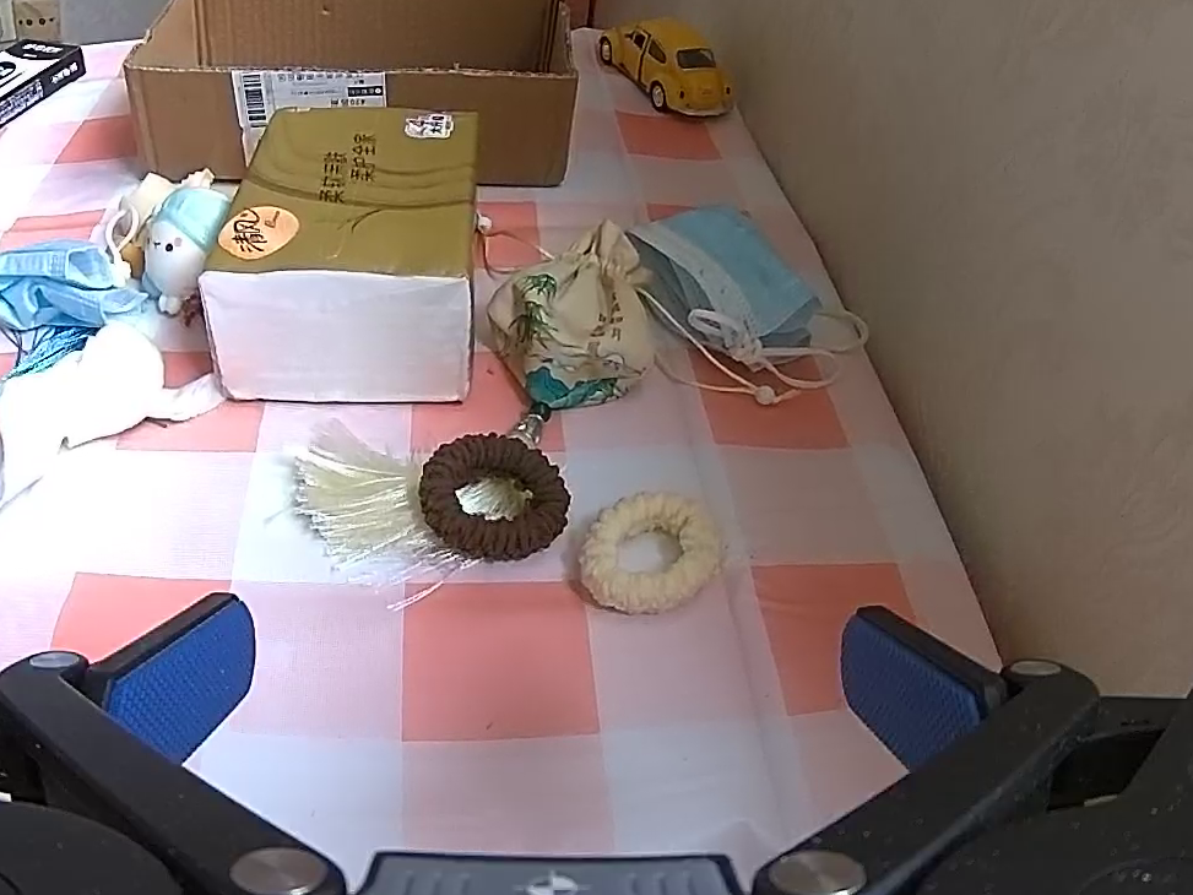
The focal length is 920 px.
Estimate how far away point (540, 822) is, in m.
0.226
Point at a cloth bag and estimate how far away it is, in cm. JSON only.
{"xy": [571, 327], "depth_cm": 33.8}
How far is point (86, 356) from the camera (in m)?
0.299
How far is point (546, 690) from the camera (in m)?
0.256
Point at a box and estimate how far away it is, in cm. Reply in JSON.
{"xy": [177, 90], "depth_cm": 40.5}
